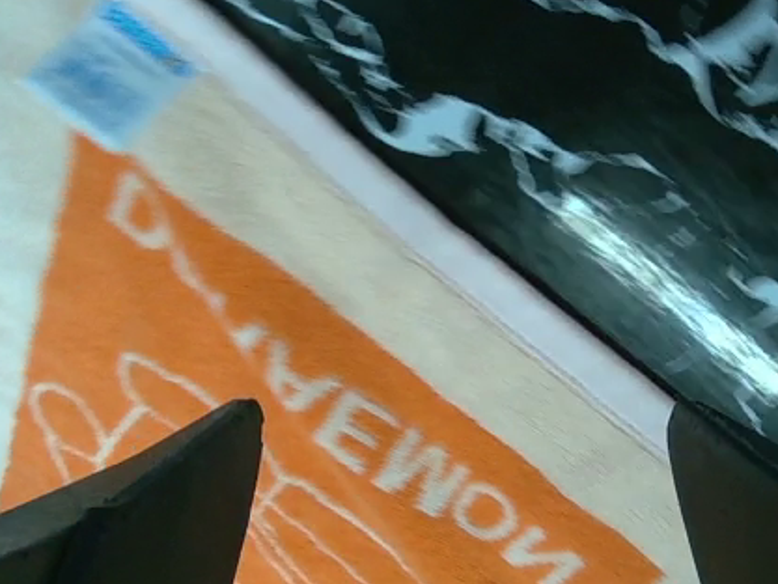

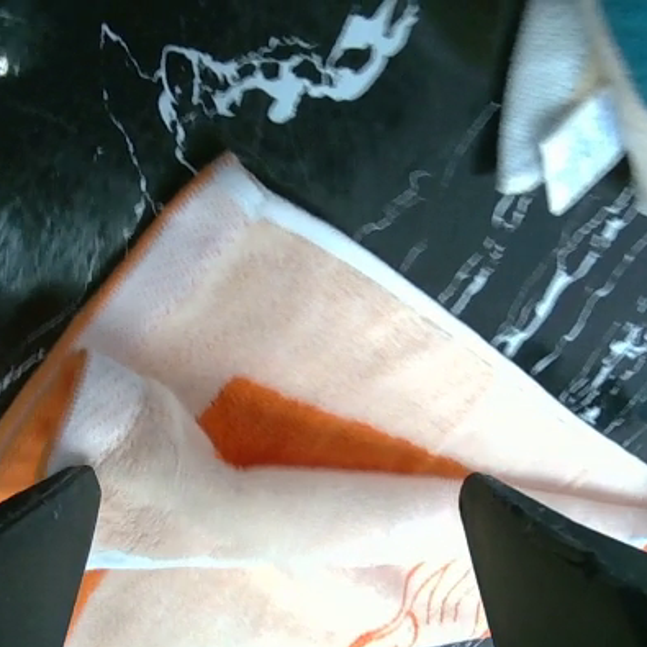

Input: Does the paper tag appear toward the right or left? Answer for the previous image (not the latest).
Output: left
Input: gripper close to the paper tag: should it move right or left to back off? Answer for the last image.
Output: left
